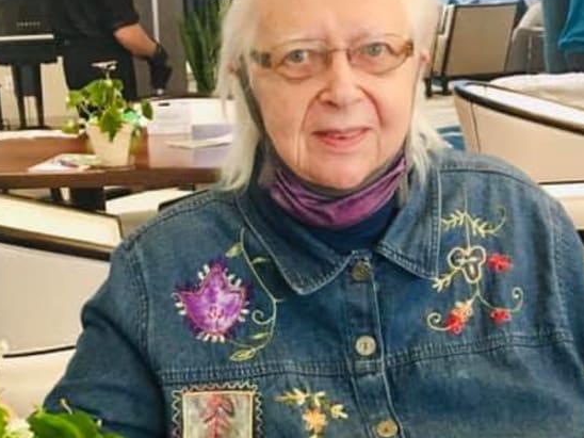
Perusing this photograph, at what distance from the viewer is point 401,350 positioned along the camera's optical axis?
118cm

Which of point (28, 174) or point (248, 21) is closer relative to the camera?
point (248, 21)

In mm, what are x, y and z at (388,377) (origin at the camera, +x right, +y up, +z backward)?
(116, -191, -1175)

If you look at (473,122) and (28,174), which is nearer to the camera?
(28,174)

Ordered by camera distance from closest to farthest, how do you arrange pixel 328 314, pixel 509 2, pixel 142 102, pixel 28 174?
pixel 328 314, pixel 28 174, pixel 142 102, pixel 509 2

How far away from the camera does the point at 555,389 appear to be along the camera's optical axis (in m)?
1.21

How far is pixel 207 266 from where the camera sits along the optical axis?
121 centimetres

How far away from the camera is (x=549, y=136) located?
3470mm

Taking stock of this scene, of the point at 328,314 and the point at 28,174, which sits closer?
the point at 328,314

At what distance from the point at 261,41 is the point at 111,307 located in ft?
1.24

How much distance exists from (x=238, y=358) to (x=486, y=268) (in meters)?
0.33

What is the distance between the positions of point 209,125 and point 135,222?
469mm

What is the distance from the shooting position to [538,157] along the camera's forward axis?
3503 mm

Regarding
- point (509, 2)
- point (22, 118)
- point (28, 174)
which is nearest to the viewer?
point (28, 174)

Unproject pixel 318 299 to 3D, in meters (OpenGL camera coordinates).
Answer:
(0.03, -0.10, -1.19)

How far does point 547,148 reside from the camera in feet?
11.4

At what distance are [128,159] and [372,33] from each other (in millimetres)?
1596

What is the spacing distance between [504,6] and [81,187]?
9043 millimetres

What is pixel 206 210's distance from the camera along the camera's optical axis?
4.12 feet

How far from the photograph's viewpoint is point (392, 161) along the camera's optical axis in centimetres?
124

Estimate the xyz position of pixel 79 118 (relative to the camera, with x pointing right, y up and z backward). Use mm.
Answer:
(-640, 302, -2911)

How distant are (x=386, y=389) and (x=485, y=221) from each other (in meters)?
0.25

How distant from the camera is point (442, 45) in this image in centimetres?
1054
